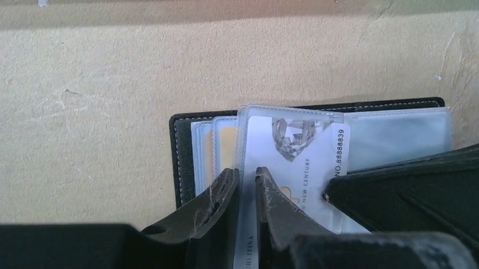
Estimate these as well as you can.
If the hand keeps moving straight where it points, how far until the fingertips are level with the card holder at column 182, row 119? (in cm) Answer: 2.5 cm.
distance left right from fingers to the card holder at column 182, row 119? (in cm) Answer: Left 3.4 cm.
